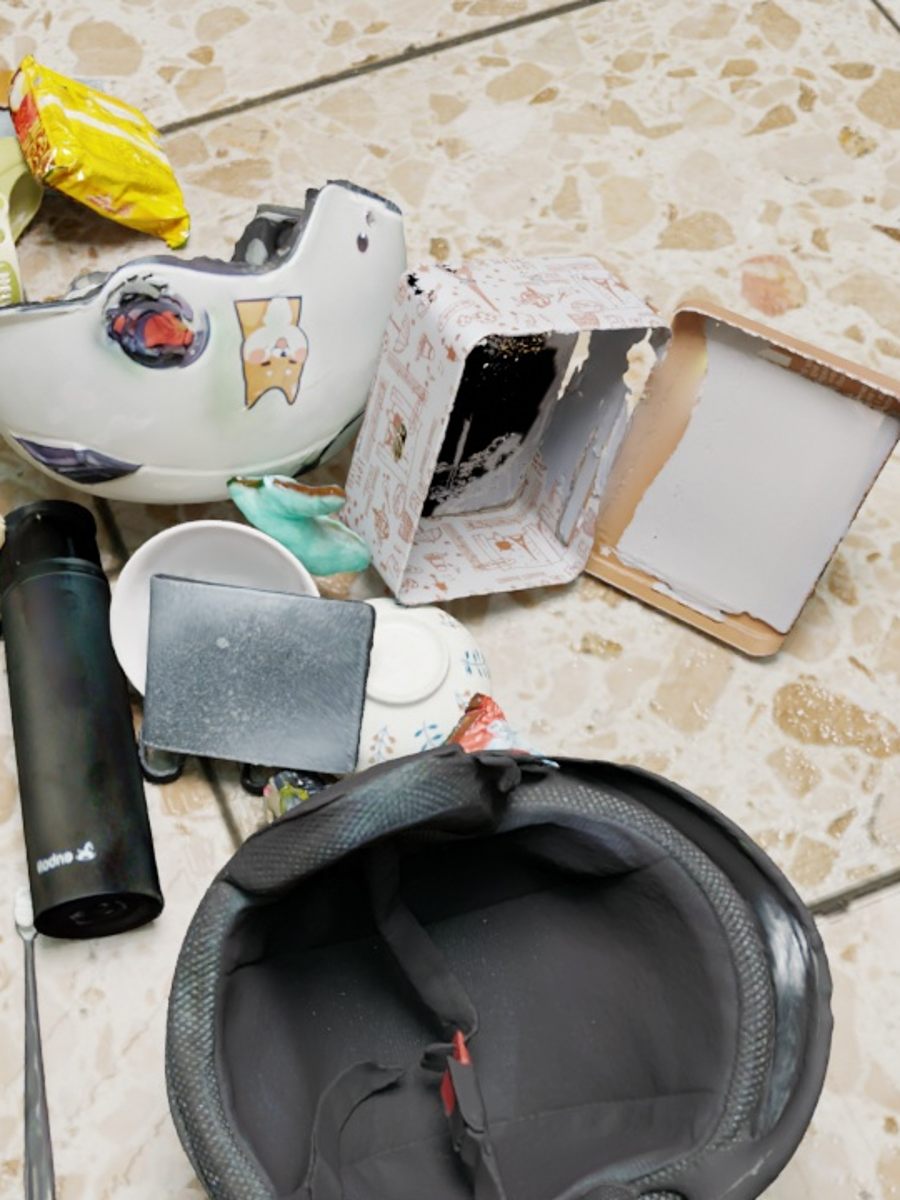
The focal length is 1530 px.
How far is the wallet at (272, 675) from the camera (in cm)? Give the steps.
Endpoints: (145, 675), (367, 675)
Real size: about 11.7 cm
Apparent size = 367 - 145 = 222 px
Distance from the camera = focal length * real size / apparent size = 1530 * 11.7 / 222 = 80.6 cm
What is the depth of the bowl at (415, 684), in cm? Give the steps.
Endpoints: (375, 598), (375, 764)
Real size: about 9.2 cm
Apparent size = 764 - 598 = 166 px
Distance from the camera = focal length * real size / apparent size = 1530 * 9.2 / 166 = 84.8 cm
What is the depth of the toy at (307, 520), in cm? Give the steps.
Endpoints: (241, 477), (357, 572)
Real size: about 8.2 cm
Apparent size = sqrt((357 - 241)^2 + (572 - 477)^2) = 150 px
Distance from the camera = focal length * real size / apparent size = 1530 * 8.2 / 150 = 83.6 cm
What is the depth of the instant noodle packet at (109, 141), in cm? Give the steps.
Endpoints: (24, 58), (181, 247)
Real size: about 16.3 cm
Apparent size = sqrt((181 - 24)^2 + (247 - 58)^2) = 246 px
Distance from the camera = focal length * real size / apparent size = 1530 * 16.3 / 246 = 101.4 cm
